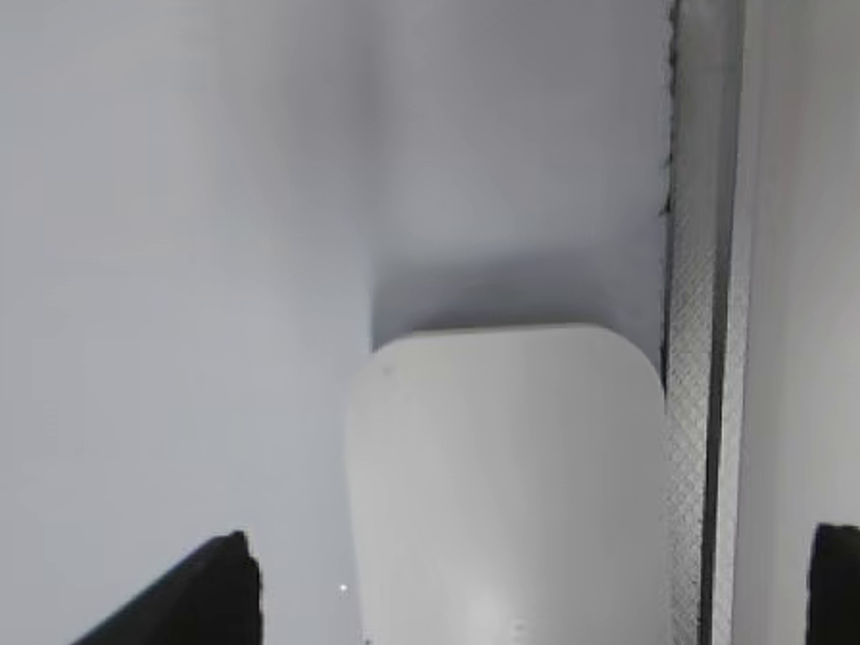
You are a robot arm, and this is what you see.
Operator: Give the end-effector-frame move to the eraser at (507, 624), all three parts.
Robot: Reaching the eraser at (507, 624) means the fingers travel 0.004 metres to the left, 0.059 metres down and 0.069 metres forward.
